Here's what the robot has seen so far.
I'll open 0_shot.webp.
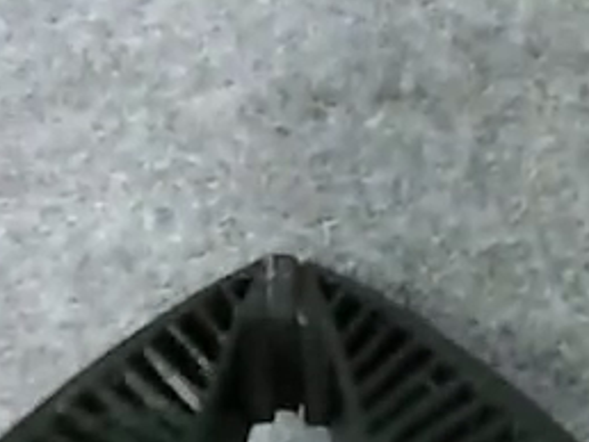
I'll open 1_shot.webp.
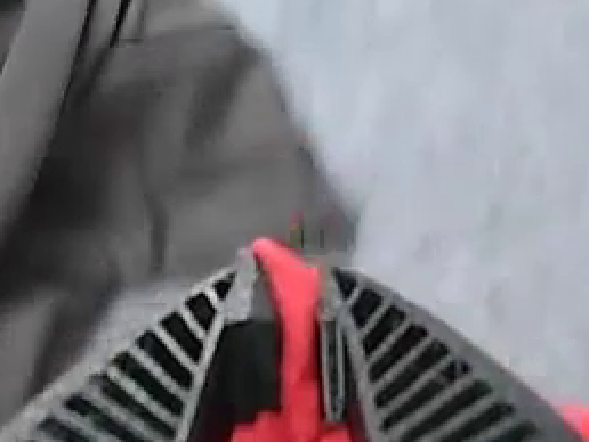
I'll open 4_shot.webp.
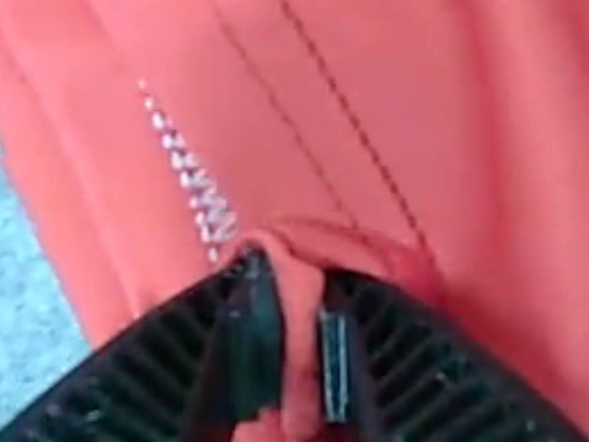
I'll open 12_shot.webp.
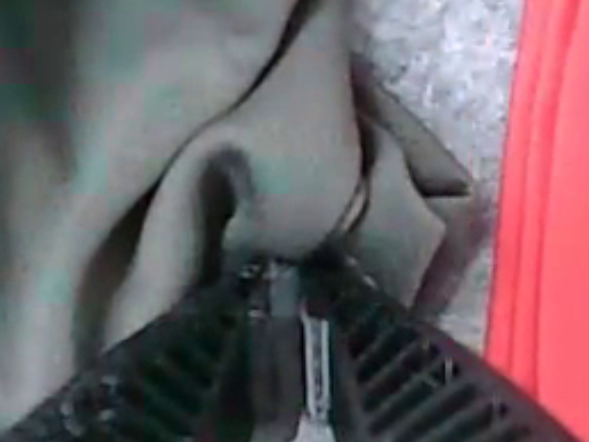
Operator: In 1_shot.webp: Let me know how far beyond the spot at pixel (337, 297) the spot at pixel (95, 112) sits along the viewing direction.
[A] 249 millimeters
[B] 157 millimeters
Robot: [B] 157 millimeters
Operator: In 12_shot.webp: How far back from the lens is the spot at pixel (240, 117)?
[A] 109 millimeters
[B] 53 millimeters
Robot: [A] 109 millimeters
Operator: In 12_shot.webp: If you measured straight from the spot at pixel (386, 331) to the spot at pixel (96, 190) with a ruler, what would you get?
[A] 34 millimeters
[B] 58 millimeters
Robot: [A] 34 millimeters
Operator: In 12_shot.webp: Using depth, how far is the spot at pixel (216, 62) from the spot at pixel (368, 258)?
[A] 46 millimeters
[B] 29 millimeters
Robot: [B] 29 millimeters
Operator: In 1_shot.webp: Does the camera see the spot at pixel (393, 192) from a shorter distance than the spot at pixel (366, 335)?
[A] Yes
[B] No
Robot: [B] No
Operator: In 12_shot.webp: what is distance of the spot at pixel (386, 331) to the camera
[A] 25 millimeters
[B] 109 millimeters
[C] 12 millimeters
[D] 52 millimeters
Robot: [B] 109 millimeters
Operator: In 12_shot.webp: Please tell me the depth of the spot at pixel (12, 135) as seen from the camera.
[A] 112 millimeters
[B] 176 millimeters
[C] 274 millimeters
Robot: [A] 112 millimeters
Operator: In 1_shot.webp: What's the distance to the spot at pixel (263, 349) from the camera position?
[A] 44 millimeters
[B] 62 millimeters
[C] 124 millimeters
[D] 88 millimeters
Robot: [C] 124 millimeters
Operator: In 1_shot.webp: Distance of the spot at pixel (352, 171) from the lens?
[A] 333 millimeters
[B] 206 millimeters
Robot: [A] 333 millimeters
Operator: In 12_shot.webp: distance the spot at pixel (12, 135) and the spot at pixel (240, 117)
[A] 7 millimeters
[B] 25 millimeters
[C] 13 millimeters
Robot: [B] 25 millimeters
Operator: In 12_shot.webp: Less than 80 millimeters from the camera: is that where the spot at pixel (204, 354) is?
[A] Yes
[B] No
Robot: [B] No
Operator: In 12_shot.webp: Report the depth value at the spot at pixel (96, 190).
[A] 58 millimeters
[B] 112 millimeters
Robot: [B] 112 millimeters
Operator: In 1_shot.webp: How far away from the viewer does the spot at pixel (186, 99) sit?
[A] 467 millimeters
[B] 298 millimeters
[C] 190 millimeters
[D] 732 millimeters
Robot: [B] 298 millimeters
